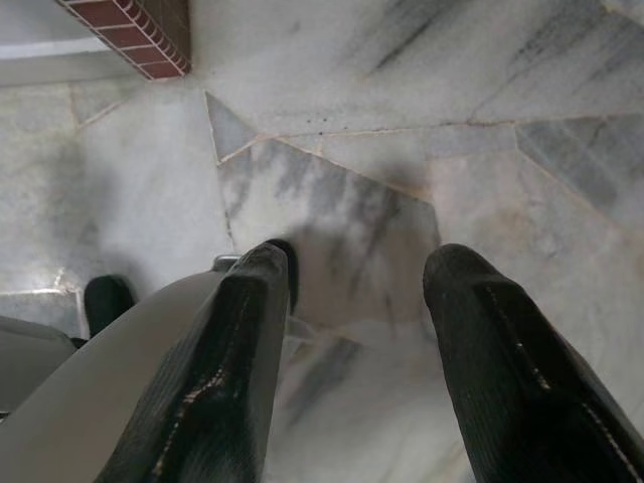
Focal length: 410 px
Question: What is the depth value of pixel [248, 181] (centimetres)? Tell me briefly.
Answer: The camera is separated from pixel [248, 181] by 63.9 centimetres.

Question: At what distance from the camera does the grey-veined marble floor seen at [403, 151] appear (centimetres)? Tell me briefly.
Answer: The camera is separated from the grey-veined marble floor seen at [403, 151] by 63.4 centimetres.

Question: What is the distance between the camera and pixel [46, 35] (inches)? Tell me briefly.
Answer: From the lens, pixel [46, 35] is about 20.5 inches away.

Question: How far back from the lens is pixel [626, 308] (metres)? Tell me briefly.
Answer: The distance between the lens and pixel [626, 308] is 0.633 metres.

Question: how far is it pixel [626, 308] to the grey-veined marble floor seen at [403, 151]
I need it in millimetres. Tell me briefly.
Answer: Pixel [626, 308] and the grey-veined marble floor seen at [403, 151] are 429 millimetres apart.

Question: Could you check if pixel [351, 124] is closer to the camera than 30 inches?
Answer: yep

